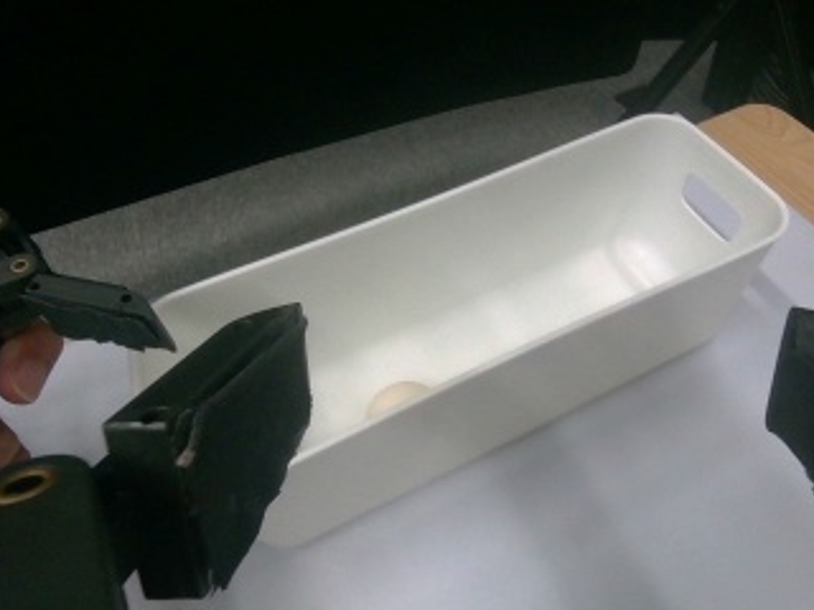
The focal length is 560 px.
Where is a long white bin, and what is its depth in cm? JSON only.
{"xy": [525, 288], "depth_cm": 33.9}
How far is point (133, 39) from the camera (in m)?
0.94
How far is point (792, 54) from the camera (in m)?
1.25
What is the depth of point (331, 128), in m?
1.23
